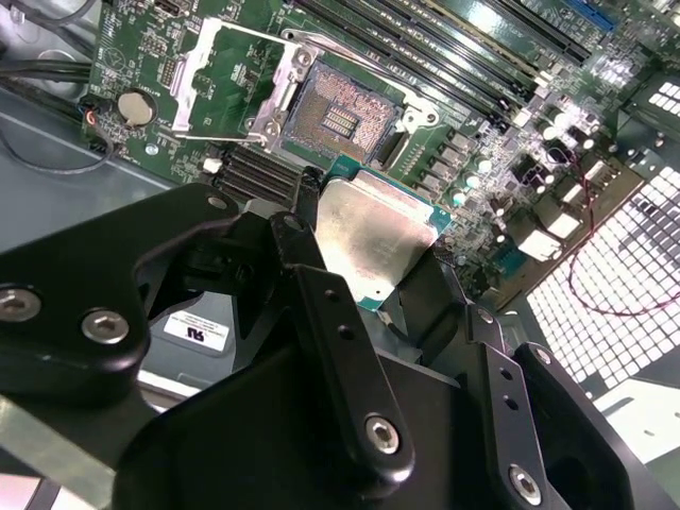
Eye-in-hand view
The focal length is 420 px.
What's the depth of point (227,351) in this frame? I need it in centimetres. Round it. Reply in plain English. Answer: The distance from the camera to point (227,351) is 21 centimetres.
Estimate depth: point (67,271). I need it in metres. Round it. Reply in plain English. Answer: In this image, the depth of point (67,271) is roughly 0.07 metres.
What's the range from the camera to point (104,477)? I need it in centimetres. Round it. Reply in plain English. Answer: Seen from the camera, point (104,477) lies at a depth of 6 centimetres.
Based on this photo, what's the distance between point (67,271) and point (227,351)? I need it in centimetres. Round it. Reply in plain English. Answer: The 3D distance between point (67,271) and point (227,351) comes to 15 centimetres.
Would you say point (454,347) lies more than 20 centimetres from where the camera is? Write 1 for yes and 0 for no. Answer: 0
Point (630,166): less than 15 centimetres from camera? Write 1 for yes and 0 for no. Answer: 0
